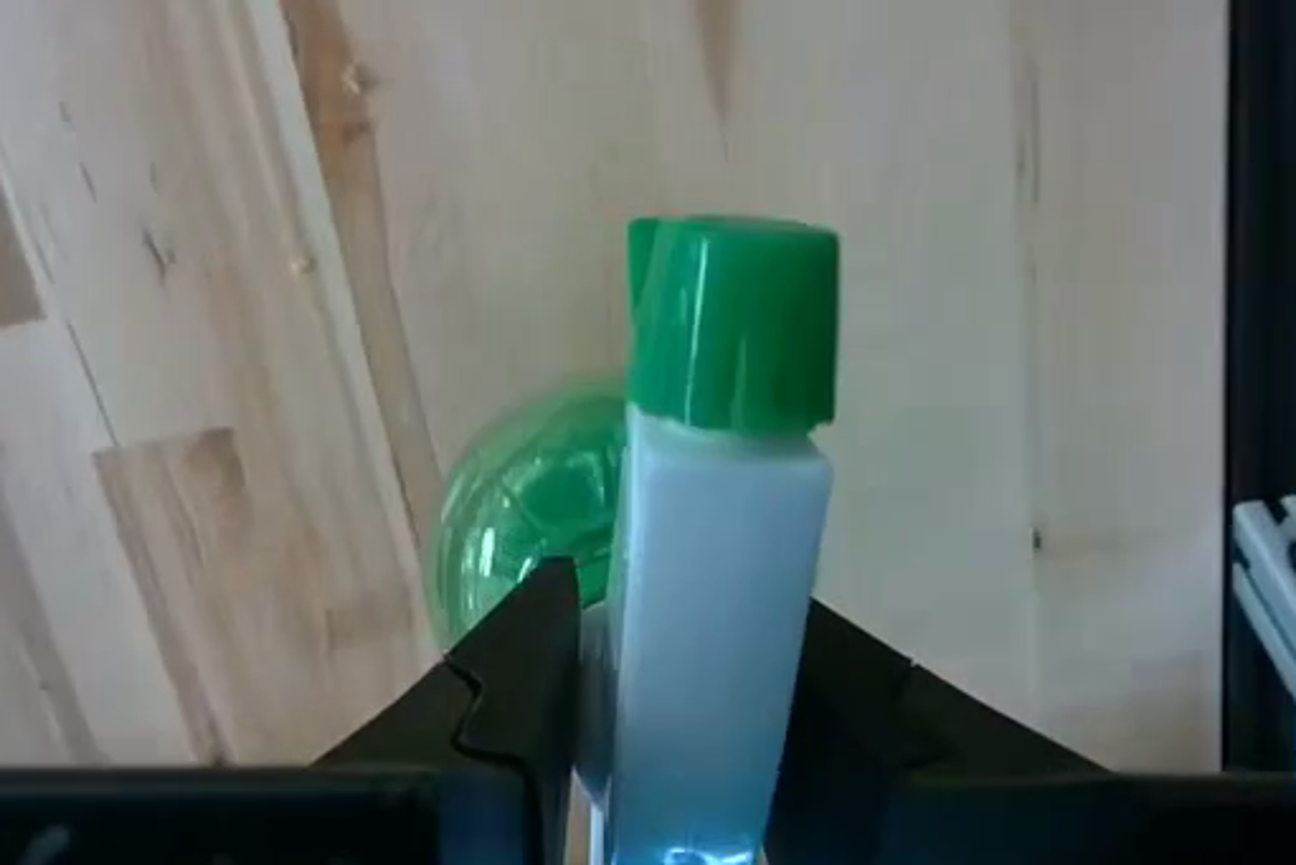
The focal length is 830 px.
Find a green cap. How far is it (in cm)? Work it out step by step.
Location: (734, 277)
Opposite edges: (734, 219), (734, 432)
Size in pixels = 432 − 219 = 213 px
True size ≈ 1.7 cm
Depth = focal length × true size / size in pixels = 830 × 1.7 / 213 = 6.6 cm
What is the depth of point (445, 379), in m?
0.229
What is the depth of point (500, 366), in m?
0.227
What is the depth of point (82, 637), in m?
0.254
